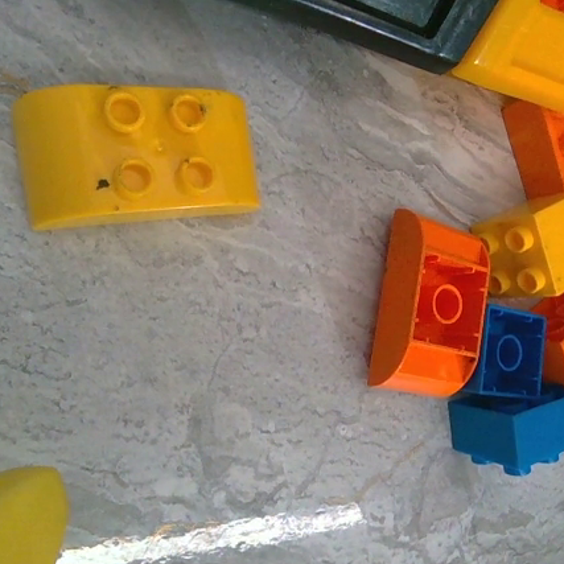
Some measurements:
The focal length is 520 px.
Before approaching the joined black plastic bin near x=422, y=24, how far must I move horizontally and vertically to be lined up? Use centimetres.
right by 3.0 cm and up by 8.0 cm

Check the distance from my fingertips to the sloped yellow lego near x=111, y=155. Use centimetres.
~9.3 cm

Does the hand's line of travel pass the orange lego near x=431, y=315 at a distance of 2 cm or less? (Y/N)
N

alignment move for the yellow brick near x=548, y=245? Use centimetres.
right by 8.1 cm and up by 1.0 cm

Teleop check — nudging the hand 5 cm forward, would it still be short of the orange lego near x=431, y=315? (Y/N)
Y

